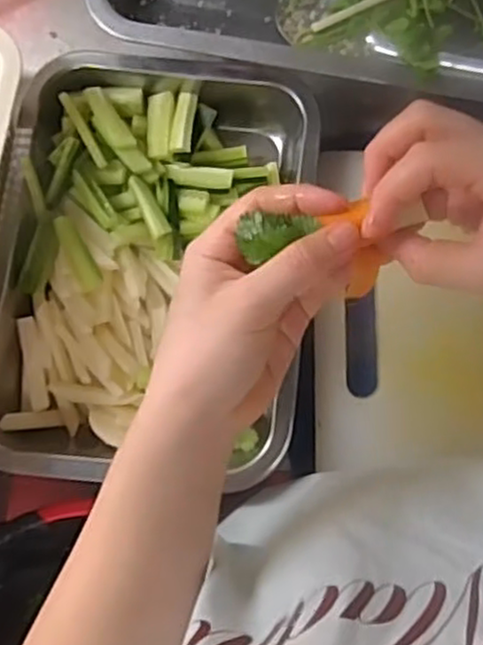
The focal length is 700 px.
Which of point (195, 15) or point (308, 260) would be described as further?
point (195, 15)

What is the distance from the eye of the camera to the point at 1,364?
1.511 ft

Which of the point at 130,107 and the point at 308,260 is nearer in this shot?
the point at 308,260

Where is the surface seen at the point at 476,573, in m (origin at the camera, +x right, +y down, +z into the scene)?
(0.094, 0.099, 0.282)

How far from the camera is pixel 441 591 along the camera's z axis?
27.8cm

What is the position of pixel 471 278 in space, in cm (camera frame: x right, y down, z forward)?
(9.7, -1.9, 28.8)

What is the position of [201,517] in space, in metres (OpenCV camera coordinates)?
(-0.016, 0.085, 0.326)

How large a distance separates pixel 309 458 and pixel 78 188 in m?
0.228

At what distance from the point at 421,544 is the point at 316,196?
0.159 m

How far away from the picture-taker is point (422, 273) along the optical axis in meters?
0.296

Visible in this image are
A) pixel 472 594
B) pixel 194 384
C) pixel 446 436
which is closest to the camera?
pixel 472 594

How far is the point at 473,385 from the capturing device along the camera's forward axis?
44.0 centimetres

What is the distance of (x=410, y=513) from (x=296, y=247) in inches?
5.66

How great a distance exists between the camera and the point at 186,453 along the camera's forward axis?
1.018 ft

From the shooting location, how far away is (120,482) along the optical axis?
315 millimetres

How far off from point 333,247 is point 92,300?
21.0 cm

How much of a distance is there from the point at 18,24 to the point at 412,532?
1.453ft

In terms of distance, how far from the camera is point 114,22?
1.378 feet

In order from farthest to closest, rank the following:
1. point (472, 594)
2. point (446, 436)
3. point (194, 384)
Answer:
point (446, 436)
point (194, 384)
point (472, 594)

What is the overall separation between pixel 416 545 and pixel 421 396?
0.490ft

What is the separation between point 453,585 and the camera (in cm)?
27.8

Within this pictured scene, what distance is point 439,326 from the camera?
44.6 centimetres

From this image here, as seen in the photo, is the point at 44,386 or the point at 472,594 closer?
the point at 472,594
